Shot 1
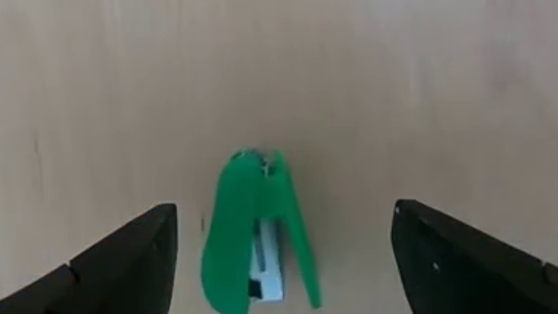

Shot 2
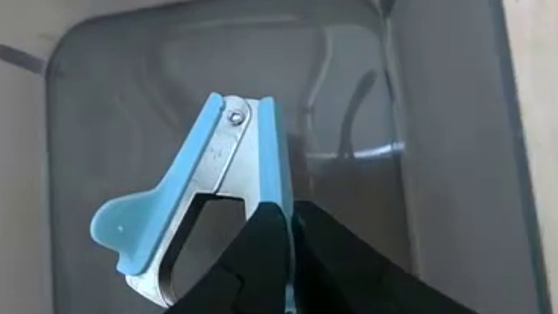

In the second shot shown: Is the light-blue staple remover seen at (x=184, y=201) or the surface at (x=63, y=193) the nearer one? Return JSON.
{"estimate": "light-blue staple remover seen at (x=184, y=201)"}
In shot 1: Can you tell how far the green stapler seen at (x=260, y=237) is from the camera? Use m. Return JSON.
{"estimate_m": 0.115}
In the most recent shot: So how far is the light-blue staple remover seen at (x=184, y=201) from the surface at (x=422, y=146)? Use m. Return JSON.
{"estimate_m": 0.077}
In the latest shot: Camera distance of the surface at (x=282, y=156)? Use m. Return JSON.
{"estimate_m": 0.116}
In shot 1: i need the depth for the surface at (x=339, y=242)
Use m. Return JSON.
{"estimate_m": 0.128}
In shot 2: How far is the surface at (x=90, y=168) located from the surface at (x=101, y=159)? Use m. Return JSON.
{"estimate_m": 0.006}
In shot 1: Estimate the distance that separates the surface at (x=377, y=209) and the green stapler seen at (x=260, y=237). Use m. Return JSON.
{"estimate_m": 0.031}
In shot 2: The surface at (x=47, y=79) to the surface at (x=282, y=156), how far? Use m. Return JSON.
{"estimate_m": 0.108}
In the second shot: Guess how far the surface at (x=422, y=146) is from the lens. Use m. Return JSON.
{"estimate_m": 0.154}
